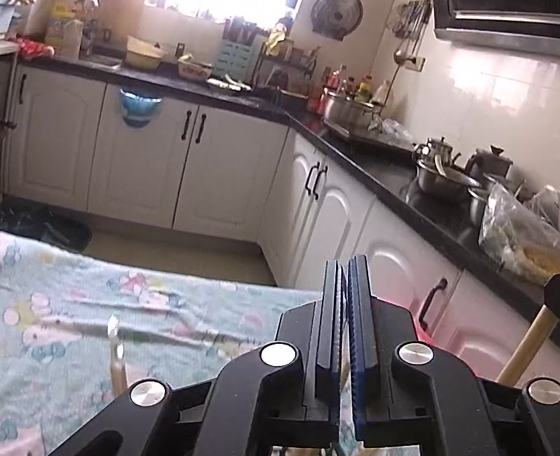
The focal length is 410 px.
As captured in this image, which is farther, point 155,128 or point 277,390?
point 155,128

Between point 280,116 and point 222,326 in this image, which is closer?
point 222,326

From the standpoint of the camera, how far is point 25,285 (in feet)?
1.719

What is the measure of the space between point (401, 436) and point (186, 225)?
186.0 centimetres

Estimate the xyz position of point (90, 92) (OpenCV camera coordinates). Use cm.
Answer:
(-79.1, -52.0, 150.0)

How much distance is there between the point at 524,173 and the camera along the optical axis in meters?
1.207

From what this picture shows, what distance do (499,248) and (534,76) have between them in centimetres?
90.9

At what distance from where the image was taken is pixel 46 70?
4.638ft

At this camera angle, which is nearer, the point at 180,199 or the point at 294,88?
the point at 180,199

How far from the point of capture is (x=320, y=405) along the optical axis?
74 millimetres

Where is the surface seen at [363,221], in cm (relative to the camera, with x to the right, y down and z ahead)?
(22.8, -1.7, 112.3)

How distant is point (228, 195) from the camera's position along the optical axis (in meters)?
1.850

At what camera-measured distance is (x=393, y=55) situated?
6.782ft

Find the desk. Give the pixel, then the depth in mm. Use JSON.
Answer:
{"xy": [23, 333], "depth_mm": 447}

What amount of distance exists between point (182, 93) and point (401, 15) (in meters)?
1.319

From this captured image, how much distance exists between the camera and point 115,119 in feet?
5.155

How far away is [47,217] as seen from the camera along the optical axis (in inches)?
64.72

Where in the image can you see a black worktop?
(446, 212)

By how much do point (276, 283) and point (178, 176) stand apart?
24.21 inches
